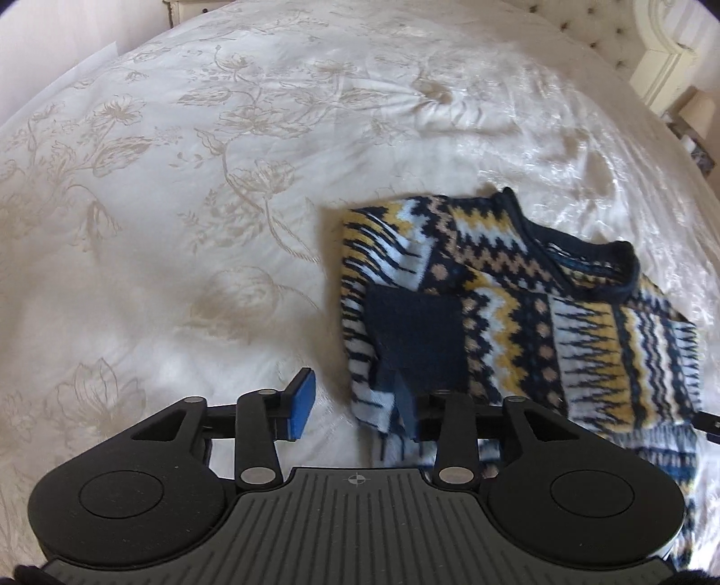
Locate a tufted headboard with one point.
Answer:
(630,40)

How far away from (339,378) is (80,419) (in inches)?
6.43

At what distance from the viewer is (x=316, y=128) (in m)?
0.29

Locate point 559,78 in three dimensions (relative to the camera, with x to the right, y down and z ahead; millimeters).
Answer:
(550, -599, 630)

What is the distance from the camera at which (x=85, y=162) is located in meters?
0.20

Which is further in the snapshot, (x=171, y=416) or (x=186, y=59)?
(x=186, y=59)

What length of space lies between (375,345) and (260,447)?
12.1 cm

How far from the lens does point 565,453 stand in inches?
2.38

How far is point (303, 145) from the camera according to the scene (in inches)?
10.67

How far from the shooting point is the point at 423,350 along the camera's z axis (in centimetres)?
19.4

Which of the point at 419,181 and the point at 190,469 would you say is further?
the point at 419,181

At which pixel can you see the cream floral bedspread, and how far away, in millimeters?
[180,202], 215 millimeters

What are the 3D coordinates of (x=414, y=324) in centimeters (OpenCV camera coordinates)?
(3.5, 1.4, 20.1)

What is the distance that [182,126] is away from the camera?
0.25m

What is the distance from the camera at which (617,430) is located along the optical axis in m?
0.19

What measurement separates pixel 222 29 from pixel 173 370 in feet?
1.74

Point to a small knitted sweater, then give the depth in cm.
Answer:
(517,315), 22.1 cm

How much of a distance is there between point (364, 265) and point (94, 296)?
0.18 meters

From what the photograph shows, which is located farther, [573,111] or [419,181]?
[573,111]

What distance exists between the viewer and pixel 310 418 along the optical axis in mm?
176
